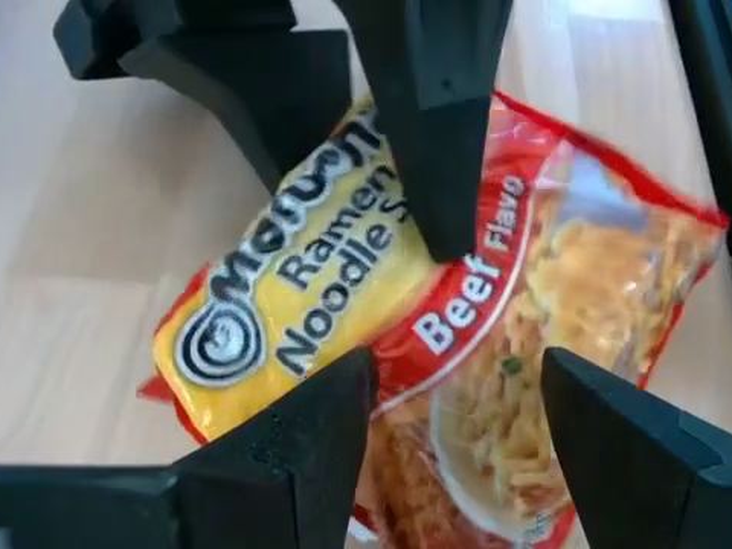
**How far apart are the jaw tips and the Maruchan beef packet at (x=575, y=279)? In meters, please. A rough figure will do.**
0.04

